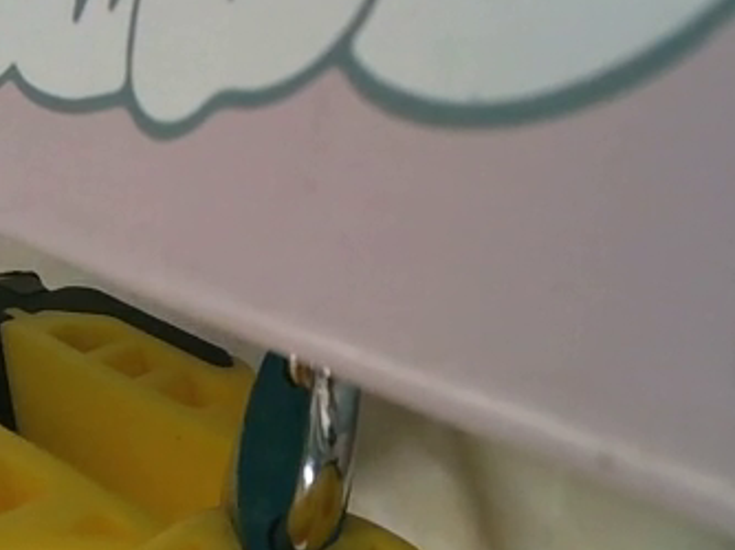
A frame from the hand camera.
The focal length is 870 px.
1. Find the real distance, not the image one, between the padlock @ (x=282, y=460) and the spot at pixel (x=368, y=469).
Around 7 centimetres.
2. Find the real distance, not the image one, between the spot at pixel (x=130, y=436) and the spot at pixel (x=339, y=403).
Around 5 centimetres.
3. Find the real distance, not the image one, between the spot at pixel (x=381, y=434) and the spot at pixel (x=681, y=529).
Around 6 centimetres.
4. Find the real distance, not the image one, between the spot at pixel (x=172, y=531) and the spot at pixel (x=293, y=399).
Around 2 centimetres.
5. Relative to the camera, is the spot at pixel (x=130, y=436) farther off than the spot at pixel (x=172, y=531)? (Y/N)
Y.
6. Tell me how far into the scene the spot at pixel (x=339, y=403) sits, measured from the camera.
Around 9 centimetres.
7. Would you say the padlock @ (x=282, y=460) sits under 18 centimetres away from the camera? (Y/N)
Y.
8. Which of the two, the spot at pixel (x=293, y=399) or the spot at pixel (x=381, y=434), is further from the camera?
The spot at pixel (x=381, y=434).
